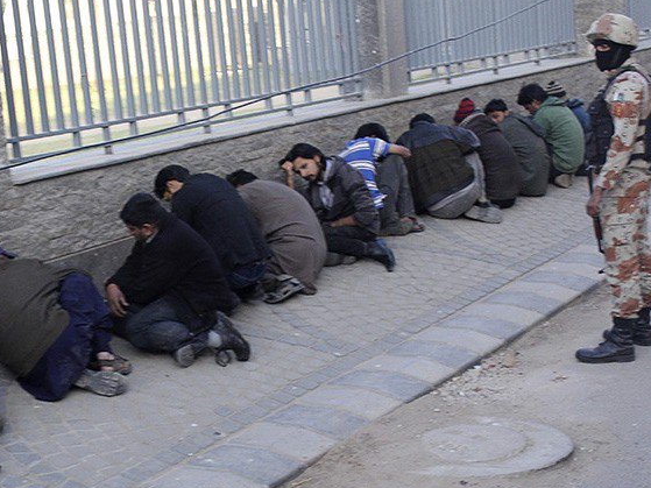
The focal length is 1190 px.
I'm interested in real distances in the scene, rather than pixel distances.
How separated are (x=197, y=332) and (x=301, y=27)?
161 inches

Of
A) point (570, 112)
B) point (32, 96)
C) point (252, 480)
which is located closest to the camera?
point (252, 480)

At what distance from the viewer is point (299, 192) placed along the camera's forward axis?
9.48 meters

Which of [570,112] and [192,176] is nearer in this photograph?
[192,176]

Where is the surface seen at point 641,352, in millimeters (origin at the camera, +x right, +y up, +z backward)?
(1875, -644, -7086)

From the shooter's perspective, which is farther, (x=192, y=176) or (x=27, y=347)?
(x=192, y=176)

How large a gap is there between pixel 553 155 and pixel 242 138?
4.14m

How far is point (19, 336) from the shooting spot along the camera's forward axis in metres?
6.36

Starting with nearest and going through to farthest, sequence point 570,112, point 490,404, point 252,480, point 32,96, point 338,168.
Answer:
1. point 252,480
2. point 490,404
3. point 32,96
4. point 338,168
5. point 570,112

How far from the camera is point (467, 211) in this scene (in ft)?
34.9

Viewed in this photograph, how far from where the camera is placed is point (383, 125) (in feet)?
35.9

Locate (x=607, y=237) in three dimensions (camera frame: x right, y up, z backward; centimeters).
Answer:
(165, 4, -696)

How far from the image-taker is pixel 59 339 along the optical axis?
20.8 feet

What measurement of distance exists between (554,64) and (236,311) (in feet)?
25.6

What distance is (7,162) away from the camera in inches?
283

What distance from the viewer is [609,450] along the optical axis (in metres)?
5.58

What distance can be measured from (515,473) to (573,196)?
6.85 metres

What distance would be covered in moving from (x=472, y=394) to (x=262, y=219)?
250 centimetres

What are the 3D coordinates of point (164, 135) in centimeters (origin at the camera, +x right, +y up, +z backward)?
(-121, 82, -894)

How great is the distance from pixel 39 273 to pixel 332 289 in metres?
2.48

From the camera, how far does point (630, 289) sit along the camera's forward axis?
6925 mm

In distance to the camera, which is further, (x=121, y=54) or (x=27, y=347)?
(x=121, y=54)

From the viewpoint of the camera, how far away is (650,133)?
6.87 m
